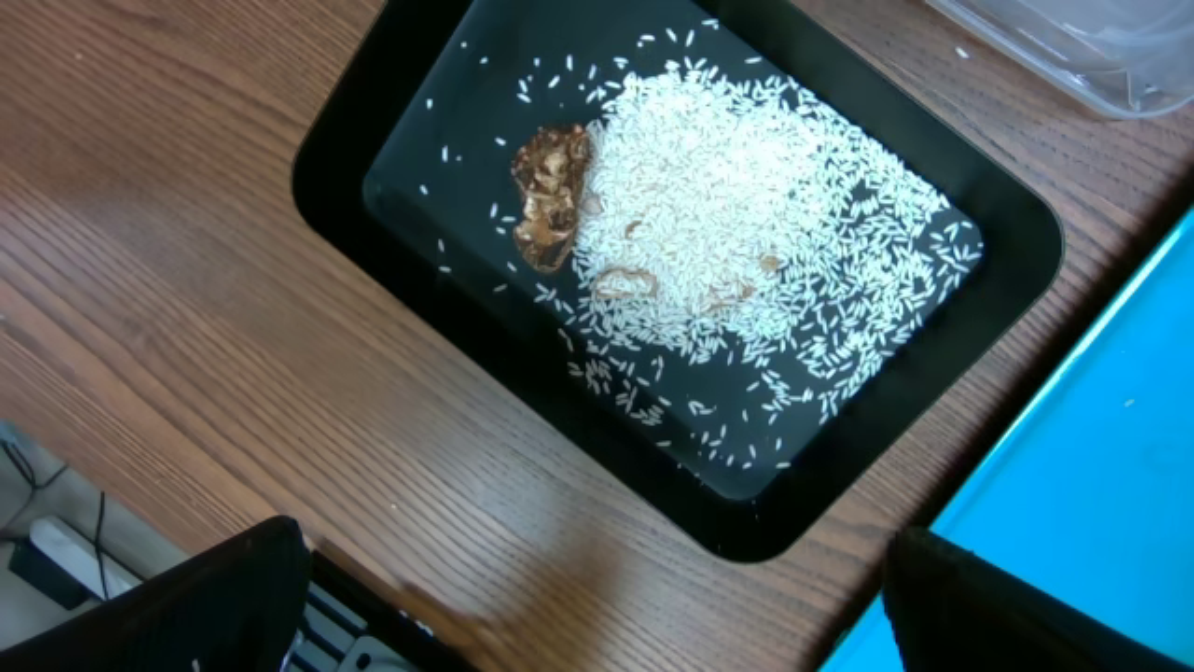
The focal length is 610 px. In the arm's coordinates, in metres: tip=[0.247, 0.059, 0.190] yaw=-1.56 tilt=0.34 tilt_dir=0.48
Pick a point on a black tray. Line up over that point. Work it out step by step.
Black tray: at (366, 161)
Spot straight below the gripper: (664, 349)
Offset right in the picture ≈ -0.144 m
Offset up in the picture ≈ 0.088 m
Picture right, in the arm's axes = (cos(yaw), sin(yaw)) = (cos(-1.56), sin(-1.56)) = (0.011, -1.000)
Picture up, in the arm's axes = (-sin(yaw), cos(yaw)) = (1.000, 0.011)
Move = offset right × picture right + offset up × picture up = -0.144 × (0.011, -1.000) + 0.088 × (1.000, 0.011) = (0.086, 0.145) m
Goal = tip + move = (0.247, 0.059) + (0.086, 0.145) = (0.333, 0.204) m
Length of the move = √(0.086² + 0.145²) = 0.169 m
Lined up before moving (within 0.02 m)? 0.169 ≥ 0.02, so no
